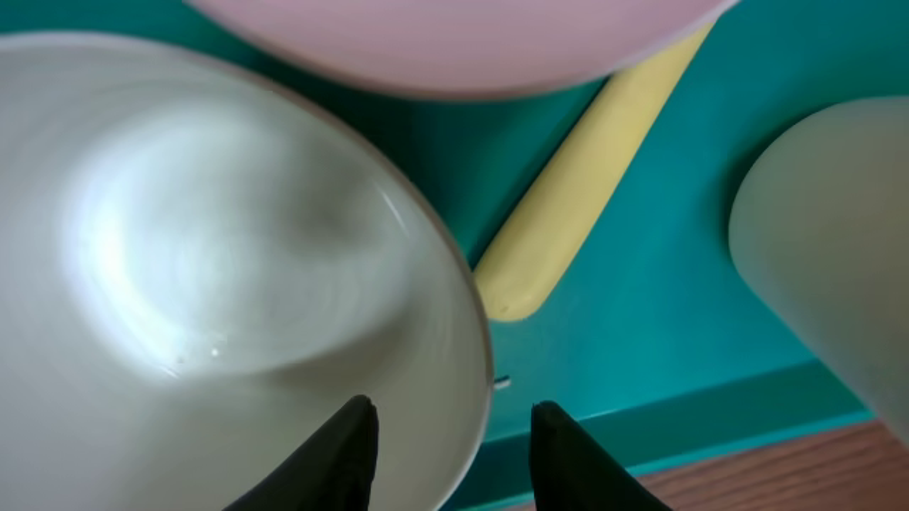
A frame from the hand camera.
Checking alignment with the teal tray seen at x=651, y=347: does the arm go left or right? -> right
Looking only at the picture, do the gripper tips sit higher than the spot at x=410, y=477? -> yes
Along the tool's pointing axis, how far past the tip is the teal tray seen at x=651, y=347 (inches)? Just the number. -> 1.9
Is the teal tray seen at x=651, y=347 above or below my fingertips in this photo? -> above
